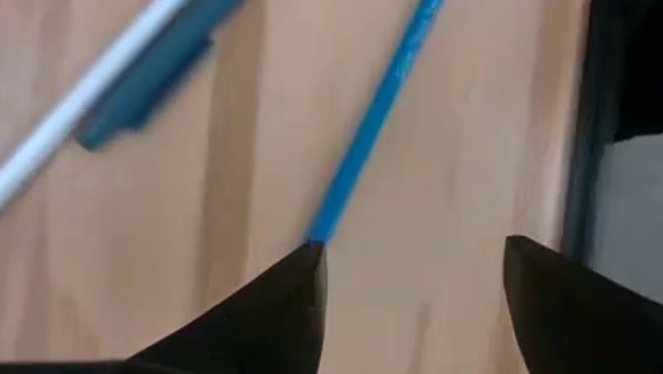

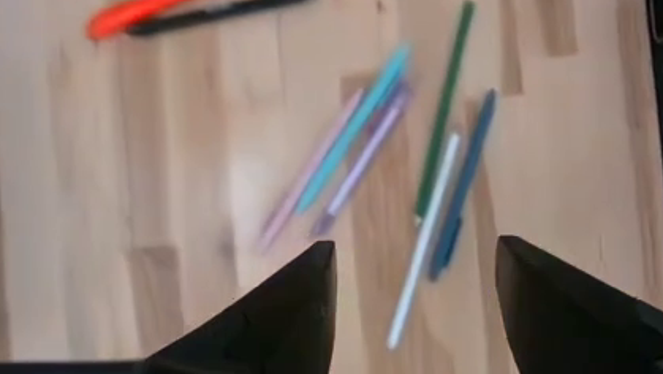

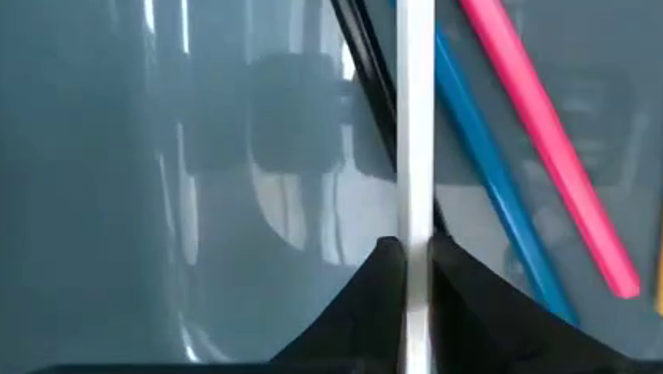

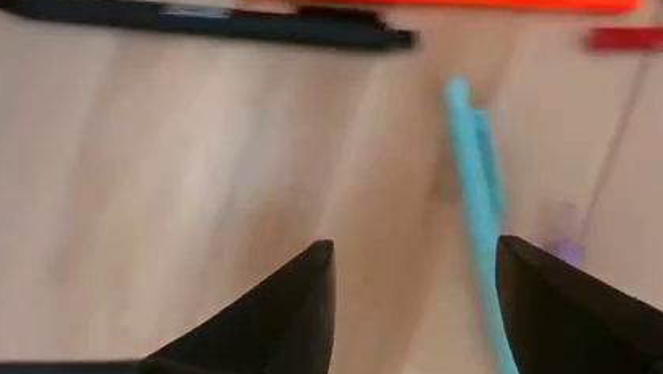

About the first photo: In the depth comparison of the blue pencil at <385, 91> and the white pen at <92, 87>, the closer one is the white pen.
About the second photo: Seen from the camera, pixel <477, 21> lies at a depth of 368 mm.
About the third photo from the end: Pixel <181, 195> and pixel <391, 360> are 196 mm apart.
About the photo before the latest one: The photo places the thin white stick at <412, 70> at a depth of 98 mm.
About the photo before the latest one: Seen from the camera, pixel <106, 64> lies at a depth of 118 mm.
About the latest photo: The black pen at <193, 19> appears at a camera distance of 175 mm.
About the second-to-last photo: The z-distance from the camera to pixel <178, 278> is 151 mm.
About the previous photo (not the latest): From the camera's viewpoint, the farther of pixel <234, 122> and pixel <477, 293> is pixel <234, 122>.
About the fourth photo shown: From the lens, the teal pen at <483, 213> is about 173 mm away.
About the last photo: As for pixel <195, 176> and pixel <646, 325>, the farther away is pixel <195, 176>.
